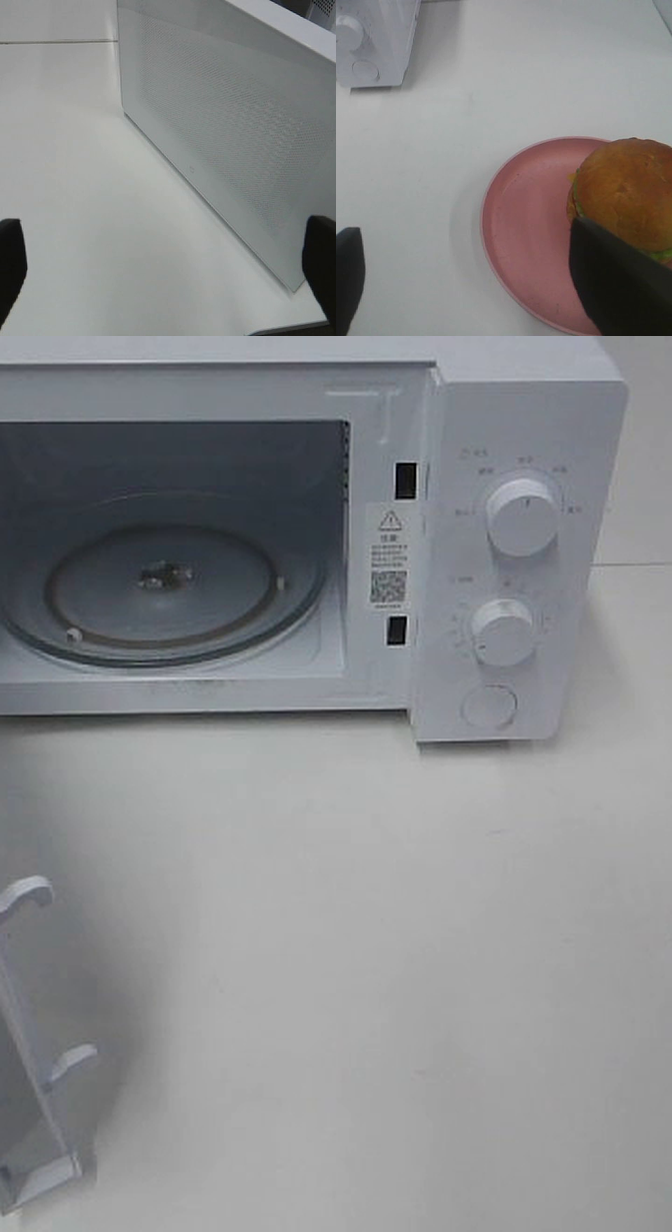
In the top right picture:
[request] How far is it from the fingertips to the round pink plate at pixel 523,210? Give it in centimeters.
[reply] 26.7 centimetres
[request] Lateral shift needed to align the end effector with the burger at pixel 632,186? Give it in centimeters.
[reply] right: 13.3 centimetres
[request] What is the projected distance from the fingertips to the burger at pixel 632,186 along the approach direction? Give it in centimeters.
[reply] 15.2 centimetres
